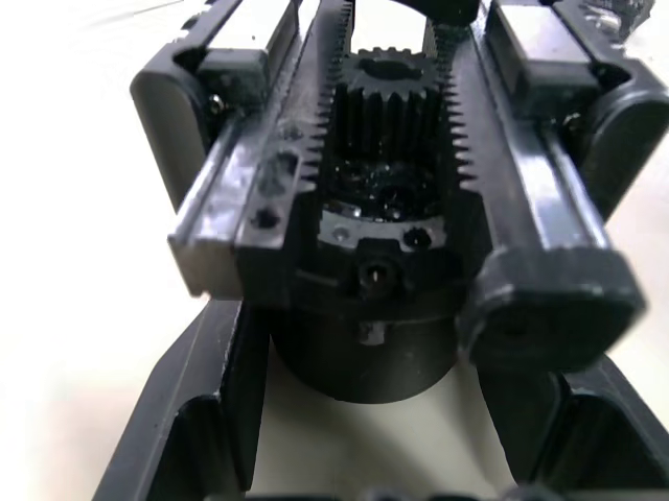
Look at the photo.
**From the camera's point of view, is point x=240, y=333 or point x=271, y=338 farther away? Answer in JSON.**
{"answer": "point x=271, y=338"}

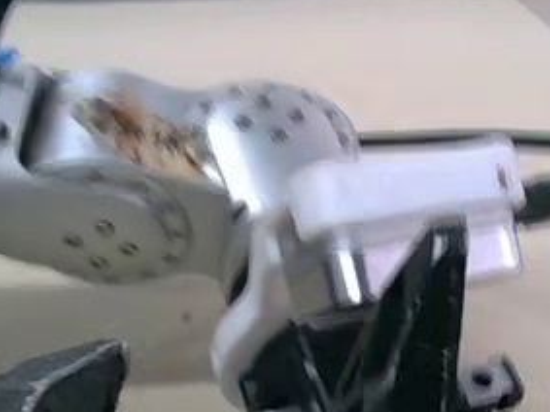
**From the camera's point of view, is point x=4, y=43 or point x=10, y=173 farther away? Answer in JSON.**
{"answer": "point x=4, y=43"}

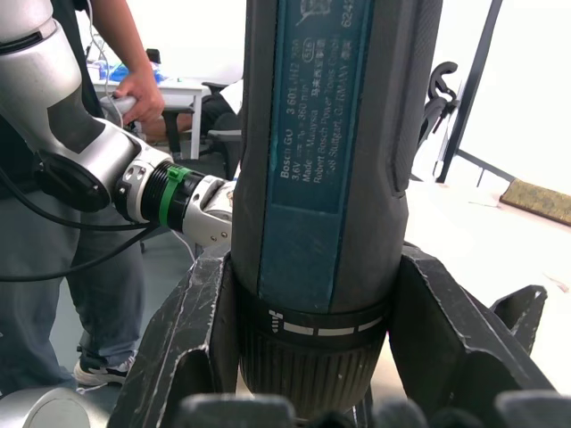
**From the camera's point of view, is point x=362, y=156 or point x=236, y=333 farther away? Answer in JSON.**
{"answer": "point x=236, y=333"}

